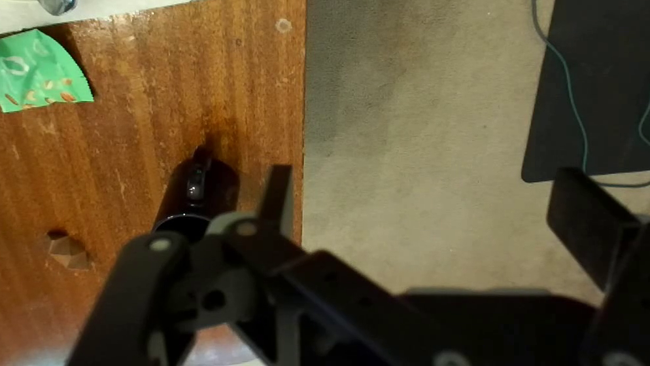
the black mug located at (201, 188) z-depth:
19.1 inches
